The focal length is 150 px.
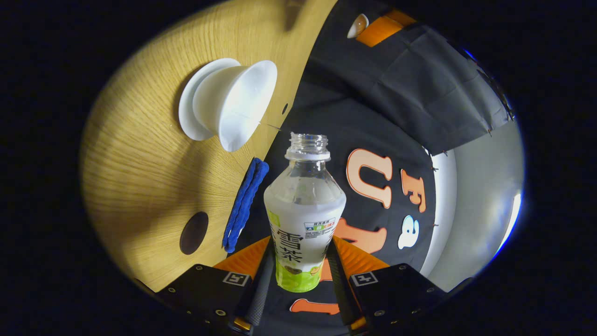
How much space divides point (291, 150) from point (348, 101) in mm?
894

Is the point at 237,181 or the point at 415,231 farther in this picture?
the point at 415,231

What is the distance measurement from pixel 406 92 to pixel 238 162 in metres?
0.94

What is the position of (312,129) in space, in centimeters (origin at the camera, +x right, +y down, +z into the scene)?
(5.8, -22.7, 66.9)

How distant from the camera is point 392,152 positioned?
2.541ft

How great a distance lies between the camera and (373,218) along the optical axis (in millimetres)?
582

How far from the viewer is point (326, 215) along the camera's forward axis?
8.4 cm

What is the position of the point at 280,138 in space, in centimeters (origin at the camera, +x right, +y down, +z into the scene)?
(-8.4, -16.6, 63.5)

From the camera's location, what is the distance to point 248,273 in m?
0.07

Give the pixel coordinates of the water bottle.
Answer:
[304,219]

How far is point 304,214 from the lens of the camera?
0.269 ft

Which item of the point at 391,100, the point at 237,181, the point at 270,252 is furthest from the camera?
the point at 391,100

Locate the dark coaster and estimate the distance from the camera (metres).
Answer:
(194, 232), 0.186 metres

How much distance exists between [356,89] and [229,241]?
3.244ft

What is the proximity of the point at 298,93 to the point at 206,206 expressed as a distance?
2.473 ft

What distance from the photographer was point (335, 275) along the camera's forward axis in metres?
0.08

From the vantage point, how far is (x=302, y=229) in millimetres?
86

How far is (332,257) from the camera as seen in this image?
4.07 inches

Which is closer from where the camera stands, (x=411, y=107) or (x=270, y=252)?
(x=270, y=252)
